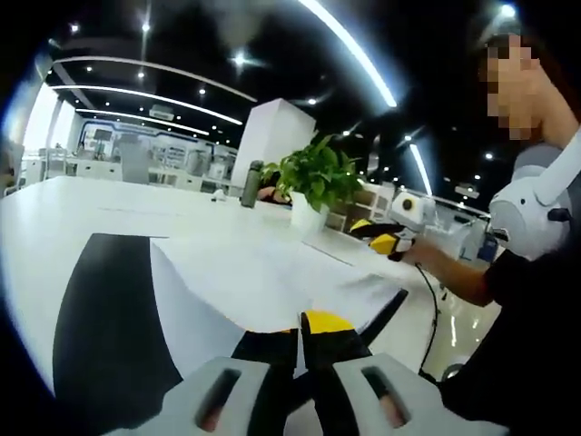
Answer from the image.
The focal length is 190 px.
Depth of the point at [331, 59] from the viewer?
The depth is 201.0 cm.
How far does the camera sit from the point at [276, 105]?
Looks like 315.6 cm.
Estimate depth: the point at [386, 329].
I'd estimate 19.3 cm.
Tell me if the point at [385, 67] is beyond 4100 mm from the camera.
nope
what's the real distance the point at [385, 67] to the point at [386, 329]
Roughly 290.5 cm in a straight line.
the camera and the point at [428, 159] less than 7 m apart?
yep
